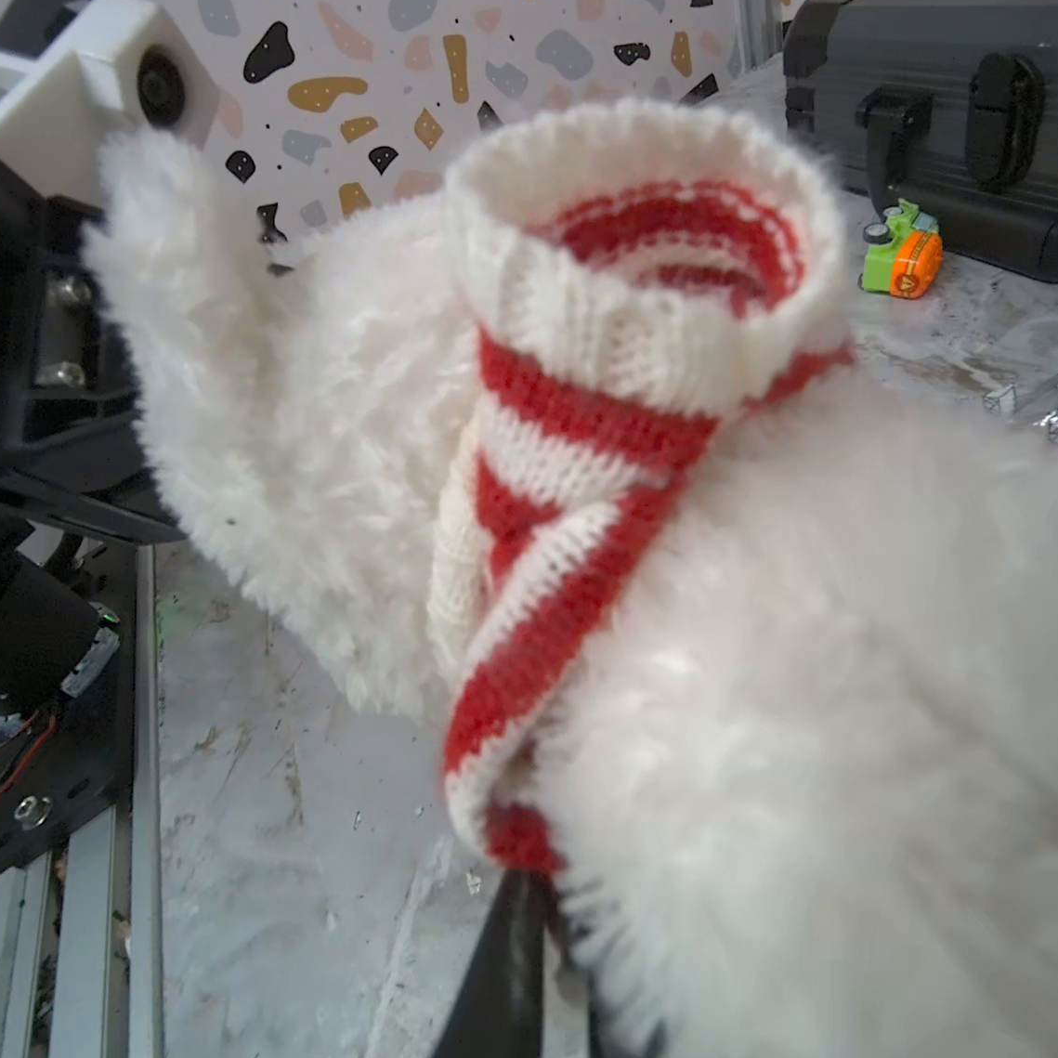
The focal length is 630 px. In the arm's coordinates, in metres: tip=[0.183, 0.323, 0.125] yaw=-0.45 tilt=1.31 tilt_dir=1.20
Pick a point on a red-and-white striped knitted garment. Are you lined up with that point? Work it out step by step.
Red-and-white striped knitted garment: at (596, 422)
Going straight down, the gripper lands at: (560, 868)
Gap right in the picture ≈ 0.023 m
Gap up in the picture ≈ 0.014 m
Picture right, in the arm's axes = (cos(yaw), sin(yaw)) = (cos(-0.45), sin(-0.45)) = (0.900, -0.435)
Picture up, in the arm's axes = (-sin(yaw), cos(yaw)) = (0.435, 0.900)
Move = gap right * picture right + gap up * picture up = 0.023 * (0.900, -0.435) + 0.014 * (0.435, 0.900) = (0.027, 0.003) m
Target = tip + move = (0.183, 0.323) + (0.027, 0.003) = (0.210, 0.326) m
Distance to move = sqrt(0.027^2 + 0.003^2) = 0.027 m
Lined up (within 0.02 m)? 0.027 >= 0.02, so no
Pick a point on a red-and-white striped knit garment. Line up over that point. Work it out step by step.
Red-and-white striped knit garment: at (572, 488)
Going straight down, the gripper lands at: (560, 868)
Gap right in the picture ≈ 0.019 m
Gap up in the picture ≈ 0.012 m
Picture right, in the arm's axes = (cos(yaw), sin(yaw)) = (cos(-0.45), sin(-0.45)) = (0.900, -0.435)
Picture up, in the arm's axes = (-sin(yaw), cos(yaw)) = (0.435, 0.900)
Move = gap right * picture right + gap up * picture up = 0.019 * (0.900, -0.435) + 0.012 * (0.435, 0.900) = (0.022, 0.003) m
Target = tip + move = (0.183, 0.323) + (0.022, 0.003) = (0.205, 0.326) m
Distance to move = sqrt(0.022^2 + 0.003^2) = 0.022 m
Lined up before moving (within 0.02 m)? 0.022 >= 0.02, so no
